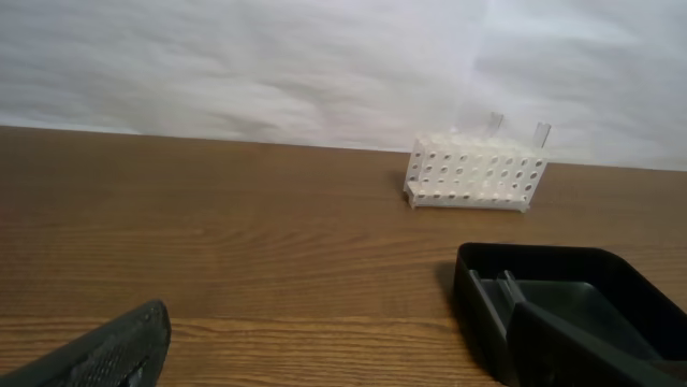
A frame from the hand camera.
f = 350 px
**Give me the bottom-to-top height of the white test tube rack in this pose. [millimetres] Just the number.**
91

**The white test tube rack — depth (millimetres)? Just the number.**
470

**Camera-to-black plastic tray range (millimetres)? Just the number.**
372

